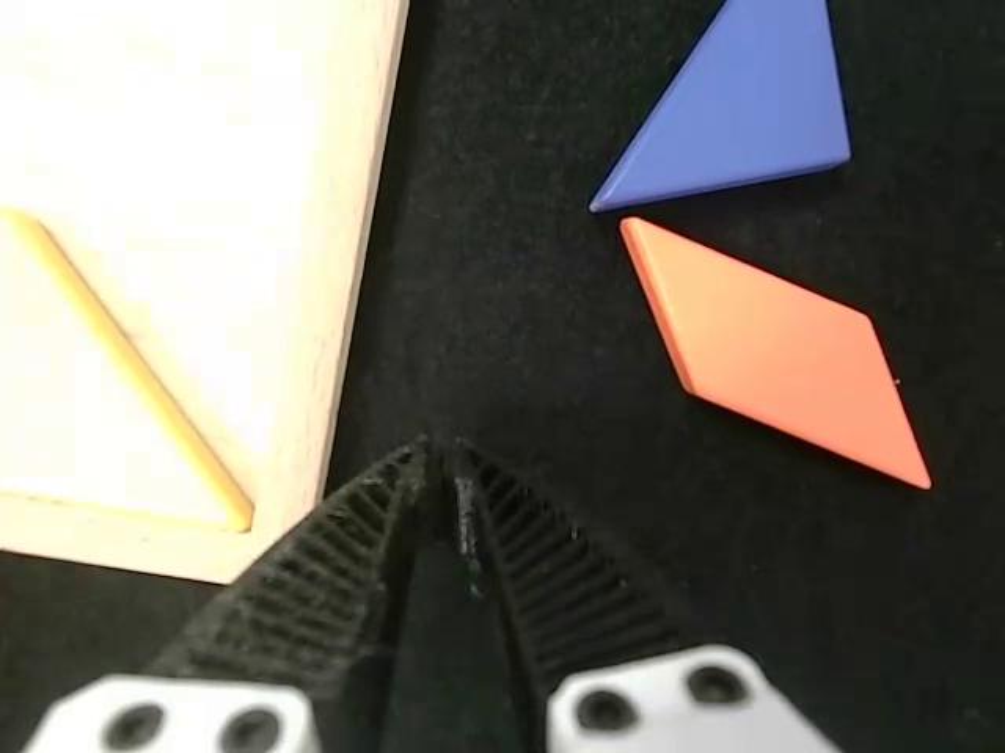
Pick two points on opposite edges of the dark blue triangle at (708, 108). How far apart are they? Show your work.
Real span ≈ 2.7 cm
Opposite edges: (696, 44), (723, 189)
Span in the image = √((723 - 696)² + (189 - 44)²) = 147 px
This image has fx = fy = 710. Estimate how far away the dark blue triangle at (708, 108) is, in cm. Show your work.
Distance = focal length × real span / span in the image = 710 × 2.7 / 147 = 13.0 cm
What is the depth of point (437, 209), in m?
0.14
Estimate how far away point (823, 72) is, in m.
0.13
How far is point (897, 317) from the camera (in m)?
0.14
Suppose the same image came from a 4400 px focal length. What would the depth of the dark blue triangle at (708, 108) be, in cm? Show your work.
Distance = focal length × real span / span in the image = 4400 × 2.7 / 147 = 80.8 cm
